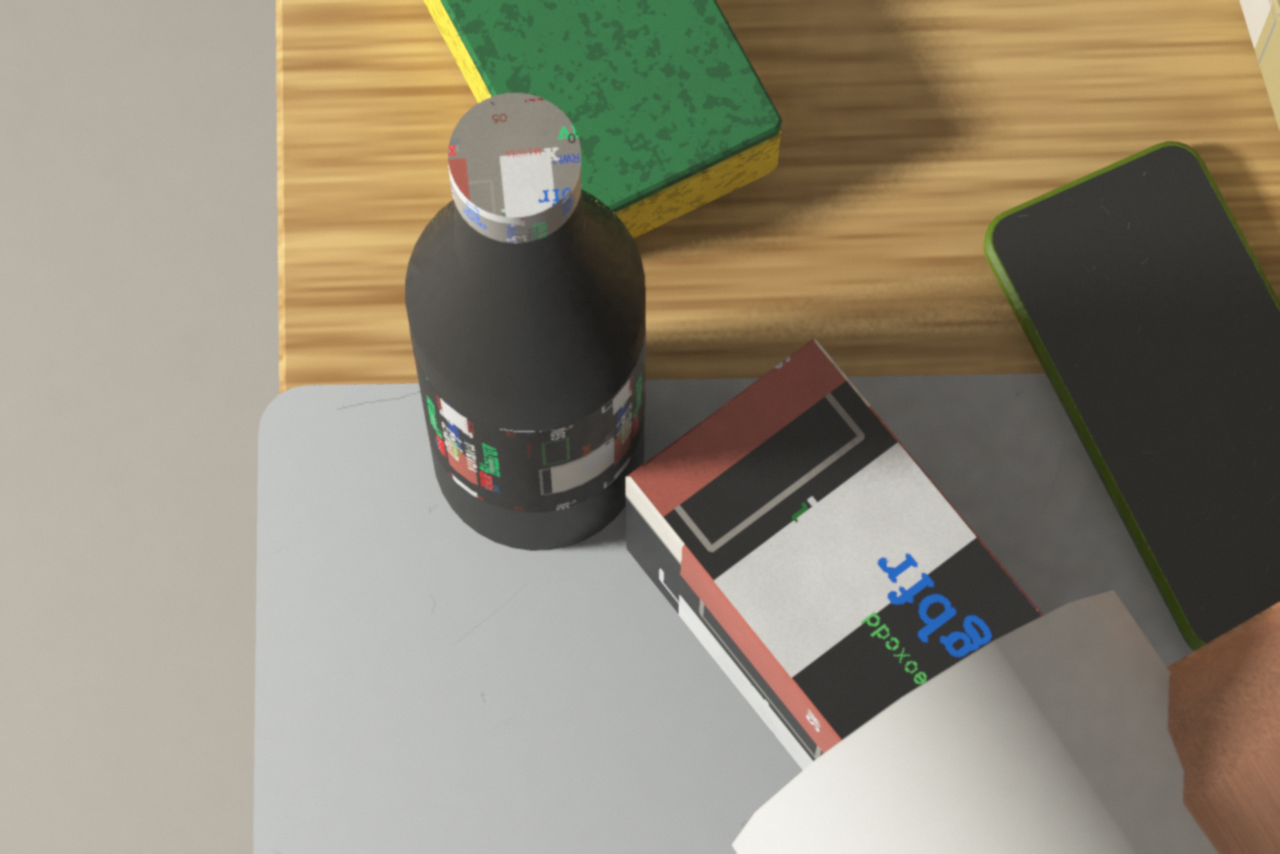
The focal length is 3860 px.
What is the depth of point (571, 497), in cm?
103.6
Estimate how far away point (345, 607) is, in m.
1.077
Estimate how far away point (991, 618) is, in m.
1.001
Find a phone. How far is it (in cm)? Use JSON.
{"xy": [1161, 369], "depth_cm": 108.9}
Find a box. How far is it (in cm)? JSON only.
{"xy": [815, 555], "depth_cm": 100.5}
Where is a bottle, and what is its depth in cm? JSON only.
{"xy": [528, 333], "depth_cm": 92.7}
